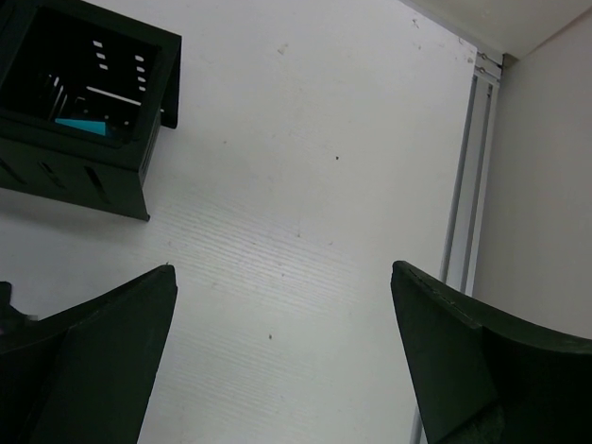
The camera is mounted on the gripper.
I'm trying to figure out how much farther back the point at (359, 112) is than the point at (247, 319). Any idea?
Around 0.104 metres.
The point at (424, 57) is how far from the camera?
Around 0.517 metres.
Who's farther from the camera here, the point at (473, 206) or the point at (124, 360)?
The point at (473, 206).
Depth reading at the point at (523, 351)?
Around 0.062 metres.
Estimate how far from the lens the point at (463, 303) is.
Around 0.097 metres.
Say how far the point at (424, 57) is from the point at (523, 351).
Around 0.538 metres.
